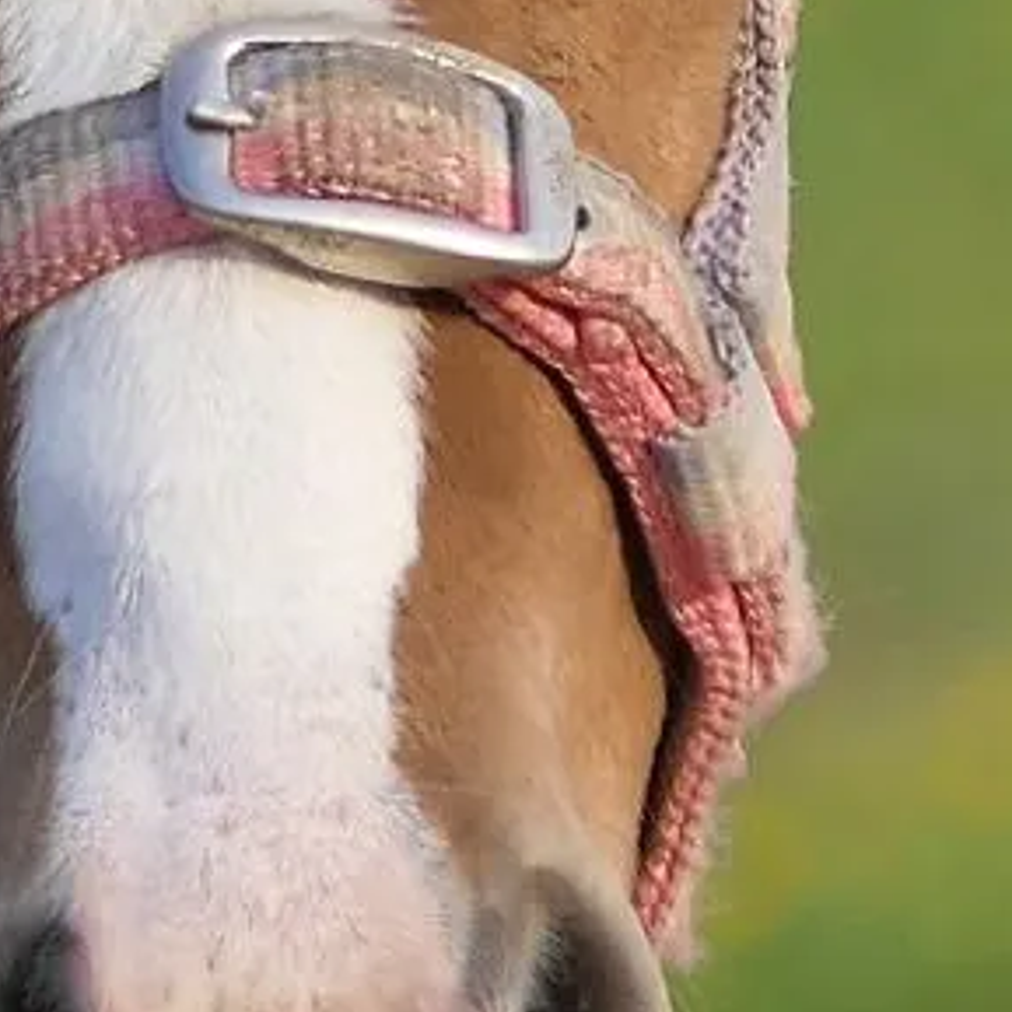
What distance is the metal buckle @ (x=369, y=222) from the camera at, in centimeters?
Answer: 66.7 centimeters.
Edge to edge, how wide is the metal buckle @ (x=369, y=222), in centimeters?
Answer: 3.0 centimeters.
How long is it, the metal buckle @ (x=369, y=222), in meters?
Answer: 0.051 meters.
